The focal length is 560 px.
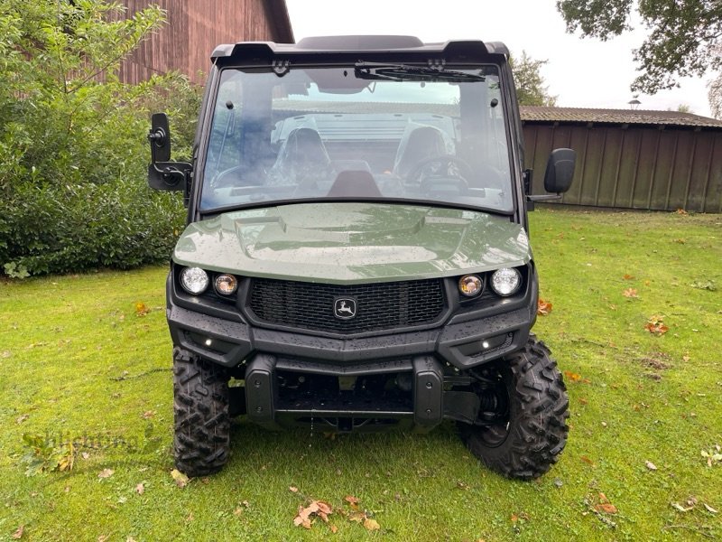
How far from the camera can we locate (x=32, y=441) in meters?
3.21

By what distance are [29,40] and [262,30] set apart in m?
16.2

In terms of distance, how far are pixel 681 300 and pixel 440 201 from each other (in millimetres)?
5170

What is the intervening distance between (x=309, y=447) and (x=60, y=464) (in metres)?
1.38

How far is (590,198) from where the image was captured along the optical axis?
18.2m

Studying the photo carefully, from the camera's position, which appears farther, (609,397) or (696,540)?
(609,397)

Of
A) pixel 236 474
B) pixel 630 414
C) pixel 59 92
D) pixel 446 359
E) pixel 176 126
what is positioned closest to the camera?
pixel 446 359

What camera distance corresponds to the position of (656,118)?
58.9 feet

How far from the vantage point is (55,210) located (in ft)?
24.4

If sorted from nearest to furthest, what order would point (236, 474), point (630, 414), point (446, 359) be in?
point (446, 359), point (236, 474), point (630, 414)

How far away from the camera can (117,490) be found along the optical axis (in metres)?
2.96

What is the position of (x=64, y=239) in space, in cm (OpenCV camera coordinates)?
(-409, -43, 773)

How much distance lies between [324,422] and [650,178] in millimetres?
18097

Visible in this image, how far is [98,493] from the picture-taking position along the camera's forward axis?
2938 mm

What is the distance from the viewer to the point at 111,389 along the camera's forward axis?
4211 mm

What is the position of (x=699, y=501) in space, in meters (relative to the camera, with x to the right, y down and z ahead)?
(1.77, 1.20, 2.93)

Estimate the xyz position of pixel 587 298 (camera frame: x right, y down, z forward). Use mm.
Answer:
(2804, 341, 6961)

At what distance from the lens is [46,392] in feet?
13.6

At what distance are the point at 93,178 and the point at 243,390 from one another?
6.74 meters

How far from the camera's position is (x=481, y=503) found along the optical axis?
289 centimetres

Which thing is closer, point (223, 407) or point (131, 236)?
point (223, 407)

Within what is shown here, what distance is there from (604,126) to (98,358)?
17.1m

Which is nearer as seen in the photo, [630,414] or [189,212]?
[189,212]
